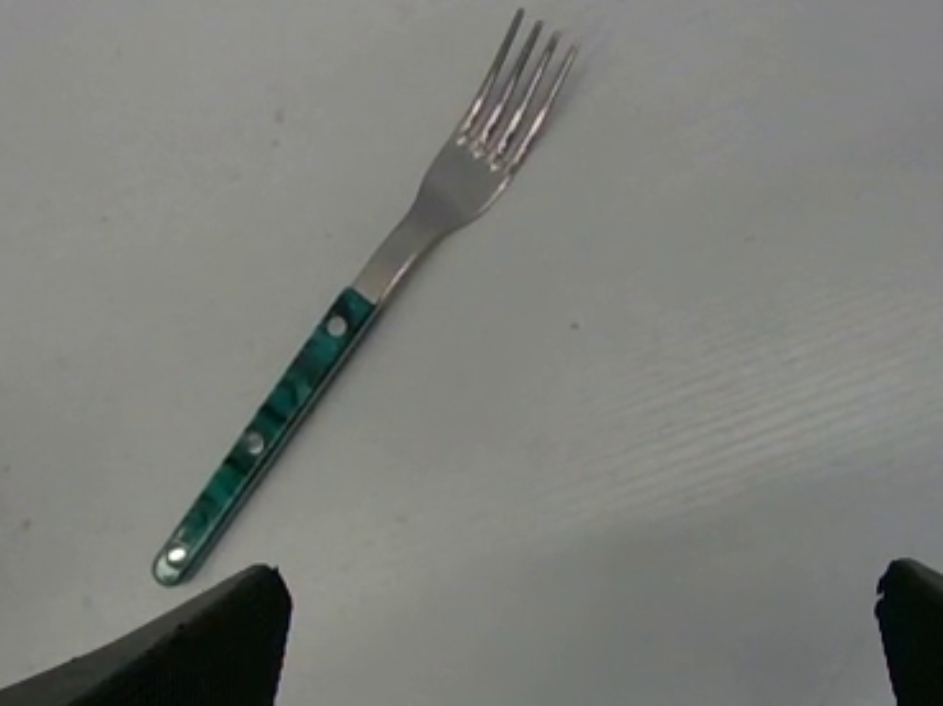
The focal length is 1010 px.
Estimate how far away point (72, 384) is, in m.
0.343
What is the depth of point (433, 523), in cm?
32.1
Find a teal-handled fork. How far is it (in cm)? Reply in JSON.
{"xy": [479, 159], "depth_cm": 32.0}
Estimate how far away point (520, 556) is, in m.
0.316
